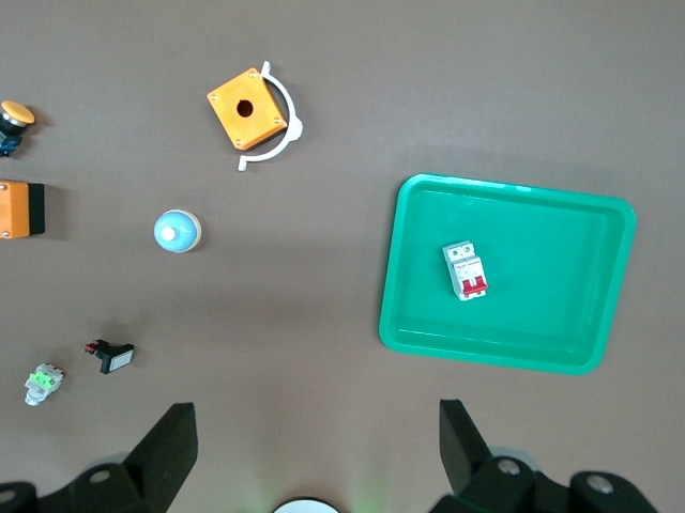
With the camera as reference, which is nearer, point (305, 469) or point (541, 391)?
point (541, 391)

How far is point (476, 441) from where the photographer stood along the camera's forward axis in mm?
117

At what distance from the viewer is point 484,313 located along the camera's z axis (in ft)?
2.063

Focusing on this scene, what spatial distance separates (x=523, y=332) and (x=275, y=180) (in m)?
0.440

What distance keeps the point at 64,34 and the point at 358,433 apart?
743 mm

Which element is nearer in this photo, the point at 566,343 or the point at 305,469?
the point at 566,343

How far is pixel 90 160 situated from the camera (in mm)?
614

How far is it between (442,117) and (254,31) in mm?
288

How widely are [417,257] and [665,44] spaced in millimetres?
434

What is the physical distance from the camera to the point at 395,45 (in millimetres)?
567

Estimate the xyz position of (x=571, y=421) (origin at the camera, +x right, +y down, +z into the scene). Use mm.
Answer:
(362, 262, 658)

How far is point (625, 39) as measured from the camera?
55.2 cm

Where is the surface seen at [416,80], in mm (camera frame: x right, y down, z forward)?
(100, -247, 574)

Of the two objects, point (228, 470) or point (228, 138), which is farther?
point (228, 470)

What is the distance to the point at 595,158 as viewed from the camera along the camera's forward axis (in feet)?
1.910

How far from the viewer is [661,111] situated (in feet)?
1.858

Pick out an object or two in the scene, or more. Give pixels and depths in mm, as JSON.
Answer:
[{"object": "green tray", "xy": [406, 320], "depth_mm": 637}]

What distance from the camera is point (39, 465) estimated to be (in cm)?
71.6
